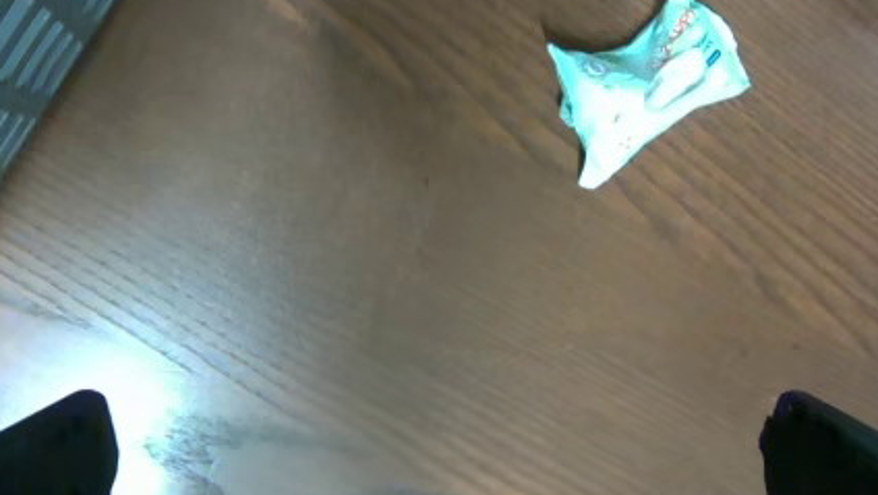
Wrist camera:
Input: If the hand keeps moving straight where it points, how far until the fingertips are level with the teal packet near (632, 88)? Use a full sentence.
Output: To be level with the teal packet near (632, 88), the gripper must still advance 27.9 centimeters.
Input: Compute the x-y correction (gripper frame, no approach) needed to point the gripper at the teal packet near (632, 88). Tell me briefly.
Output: It's 10.7 centimeters right and 3.5 centimeters down.
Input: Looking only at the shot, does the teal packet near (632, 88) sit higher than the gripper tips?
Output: Yes.
